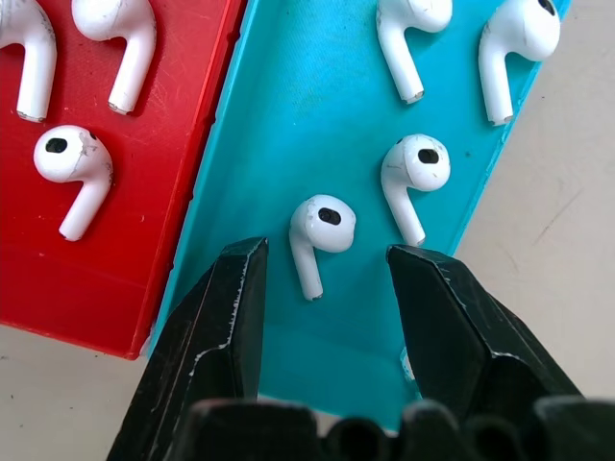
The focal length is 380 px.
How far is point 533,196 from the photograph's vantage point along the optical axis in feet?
0.360

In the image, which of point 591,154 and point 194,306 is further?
point 591,154

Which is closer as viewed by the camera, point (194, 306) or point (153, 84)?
point (194, 306)

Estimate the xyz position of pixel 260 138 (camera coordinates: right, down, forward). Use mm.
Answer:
(-11, -24, 102)

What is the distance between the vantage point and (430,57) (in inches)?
3.84

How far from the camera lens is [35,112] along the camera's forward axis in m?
0.091

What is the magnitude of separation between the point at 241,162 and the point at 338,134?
0.089 feet

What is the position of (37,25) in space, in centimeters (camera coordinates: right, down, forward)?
(-6.1, -4.7, 8.7)

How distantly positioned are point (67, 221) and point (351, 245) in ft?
0.248

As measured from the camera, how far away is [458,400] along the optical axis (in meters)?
0.067

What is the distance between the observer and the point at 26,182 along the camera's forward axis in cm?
9.9

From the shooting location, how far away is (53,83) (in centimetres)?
9.4

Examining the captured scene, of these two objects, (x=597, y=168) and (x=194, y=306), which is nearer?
(x=194, y=306)

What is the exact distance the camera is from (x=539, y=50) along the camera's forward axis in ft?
0.291

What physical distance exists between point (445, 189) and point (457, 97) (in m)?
0.025

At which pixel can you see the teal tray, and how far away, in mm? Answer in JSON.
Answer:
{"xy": [288, 124], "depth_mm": 102}

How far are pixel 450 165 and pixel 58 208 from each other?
107mm

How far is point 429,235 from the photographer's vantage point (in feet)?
0.358
